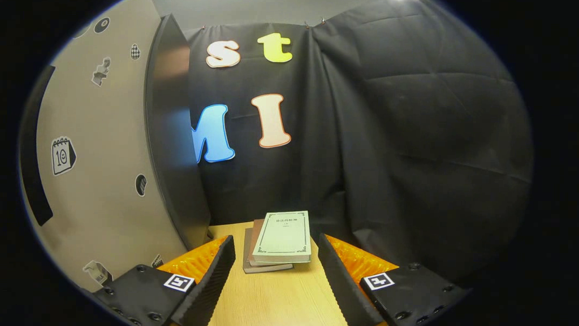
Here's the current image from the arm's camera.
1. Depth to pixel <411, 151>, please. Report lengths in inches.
20.7in
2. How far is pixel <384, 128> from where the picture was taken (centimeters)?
61.6cm
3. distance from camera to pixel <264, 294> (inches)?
13.3in
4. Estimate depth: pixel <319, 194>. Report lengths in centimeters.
89.2cm
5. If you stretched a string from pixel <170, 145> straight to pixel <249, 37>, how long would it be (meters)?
0.885m
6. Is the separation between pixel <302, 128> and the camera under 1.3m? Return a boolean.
True
